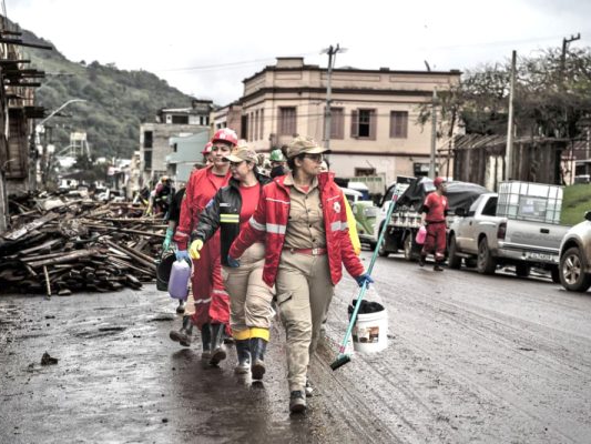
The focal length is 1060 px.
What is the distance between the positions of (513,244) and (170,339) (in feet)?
39.3

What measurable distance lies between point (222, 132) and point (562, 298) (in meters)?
8.64

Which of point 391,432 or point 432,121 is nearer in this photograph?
point 391,432

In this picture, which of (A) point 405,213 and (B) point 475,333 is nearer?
(B) point 475,333

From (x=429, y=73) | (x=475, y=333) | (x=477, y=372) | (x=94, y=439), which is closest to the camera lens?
(x=94, y=439)

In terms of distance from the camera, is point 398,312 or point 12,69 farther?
point 12,69

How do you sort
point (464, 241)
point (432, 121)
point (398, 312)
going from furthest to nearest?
1. point (432, 121)
2. point (464, 241)
3. point (398, 312)

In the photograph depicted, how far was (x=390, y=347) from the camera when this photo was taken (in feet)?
33.5

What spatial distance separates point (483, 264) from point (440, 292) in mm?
5952

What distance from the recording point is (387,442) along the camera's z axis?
6.22 m

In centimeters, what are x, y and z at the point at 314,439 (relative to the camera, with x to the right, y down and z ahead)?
(11, 129, 631)

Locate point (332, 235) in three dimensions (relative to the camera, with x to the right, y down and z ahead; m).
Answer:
(0.25, 0.10, 7.40)

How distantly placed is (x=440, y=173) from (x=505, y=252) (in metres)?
43.3

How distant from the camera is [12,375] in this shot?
8886 millimetres

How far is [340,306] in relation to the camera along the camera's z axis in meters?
14.3

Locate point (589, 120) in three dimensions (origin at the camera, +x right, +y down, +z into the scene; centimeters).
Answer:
(1168, -403, 4232)

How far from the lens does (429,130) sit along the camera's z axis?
6695cm

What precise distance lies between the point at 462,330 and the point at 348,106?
57372mm

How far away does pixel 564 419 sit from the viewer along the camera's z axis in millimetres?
6946

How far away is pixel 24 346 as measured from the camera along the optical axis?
35.2 feet

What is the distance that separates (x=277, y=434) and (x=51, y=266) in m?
11.4

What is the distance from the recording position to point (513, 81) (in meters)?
39.0

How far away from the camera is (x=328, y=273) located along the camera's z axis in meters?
7.48
